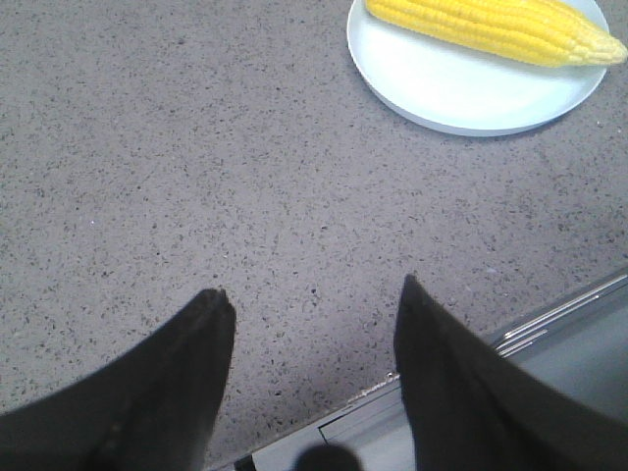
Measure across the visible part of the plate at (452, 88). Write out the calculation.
Real size ≈ 14.8 cm
Opposite edges: (350, 51), (567, 111)
Size in pixels = √((567 − 350)² + (111 − 51)²) = 225 px
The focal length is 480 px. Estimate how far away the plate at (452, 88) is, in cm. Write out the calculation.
Distance from the camera = focal length × real size / size in pixels = 480 × 14.8 / 225 = 31.6 cm
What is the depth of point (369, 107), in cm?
34.1
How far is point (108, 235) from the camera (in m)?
0.31
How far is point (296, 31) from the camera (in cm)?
38.1
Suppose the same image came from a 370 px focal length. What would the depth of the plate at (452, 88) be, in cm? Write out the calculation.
Distance from the camera = focal length × real size / size in pixels = 370 × 14.8 / 225 = 24.3 cm
